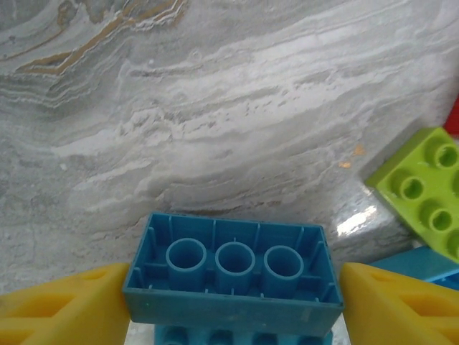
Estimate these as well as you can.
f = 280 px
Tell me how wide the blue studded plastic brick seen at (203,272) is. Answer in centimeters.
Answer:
I'd put it at 3.4 cm.
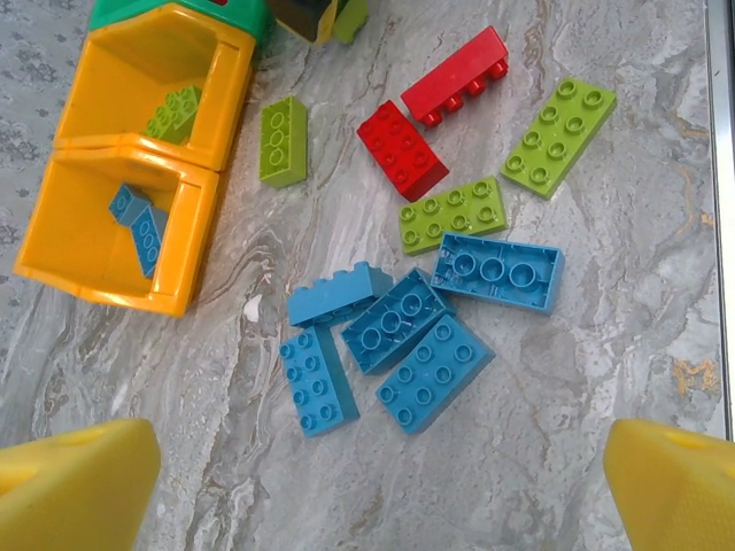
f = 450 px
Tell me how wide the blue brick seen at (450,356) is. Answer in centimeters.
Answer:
I'd put it at 3.4 cm.
